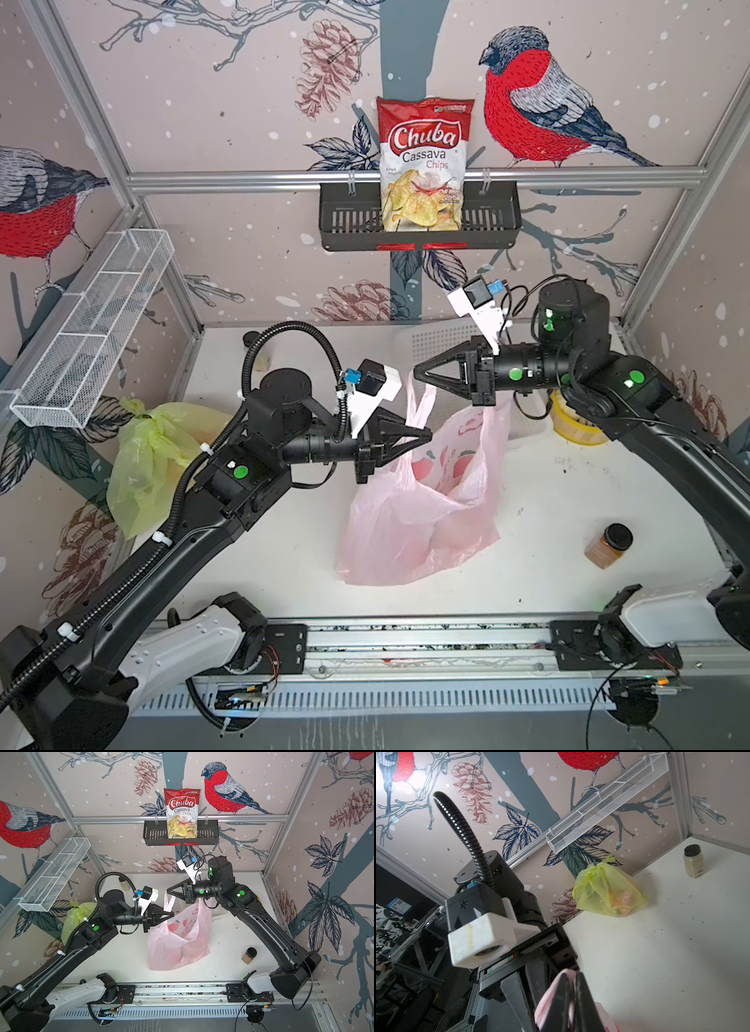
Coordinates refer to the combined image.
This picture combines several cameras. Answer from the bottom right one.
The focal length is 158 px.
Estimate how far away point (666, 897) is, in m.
0.570
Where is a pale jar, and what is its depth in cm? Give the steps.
Location: (692, 862)
Edge pixels: (692, 844), (695, 878)
Apparent size = √((695 - 692)² + (878 - 844)²) = 34 px
True size ≈ 11.3 cm
Depth = focal length · true size / apparent size = 158 · 11.3 / 34 = 52.5 cm
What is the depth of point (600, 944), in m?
0.599
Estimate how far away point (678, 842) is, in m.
0.770
